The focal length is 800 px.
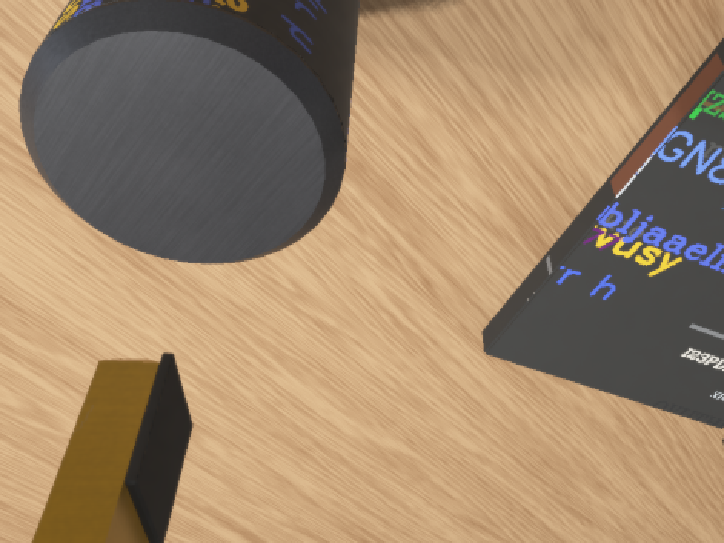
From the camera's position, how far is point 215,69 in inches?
5.88

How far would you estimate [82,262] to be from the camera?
0.359 m

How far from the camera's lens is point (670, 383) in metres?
0.383

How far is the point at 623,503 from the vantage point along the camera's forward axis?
490 mm

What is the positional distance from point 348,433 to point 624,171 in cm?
21.9

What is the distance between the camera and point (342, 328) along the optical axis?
384mm

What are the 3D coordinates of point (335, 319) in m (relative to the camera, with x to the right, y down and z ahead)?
(-0.012, 0.022, 0.379)

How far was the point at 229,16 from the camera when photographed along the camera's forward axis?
0.478ft

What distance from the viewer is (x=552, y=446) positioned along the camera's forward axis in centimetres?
44.9

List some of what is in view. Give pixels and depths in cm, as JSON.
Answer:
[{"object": "can", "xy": [205, 71], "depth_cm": 15.0}]

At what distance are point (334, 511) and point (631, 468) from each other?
0.600ft

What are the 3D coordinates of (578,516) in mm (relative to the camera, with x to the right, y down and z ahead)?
(137, 154, 502)

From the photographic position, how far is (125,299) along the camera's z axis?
1.229 ft
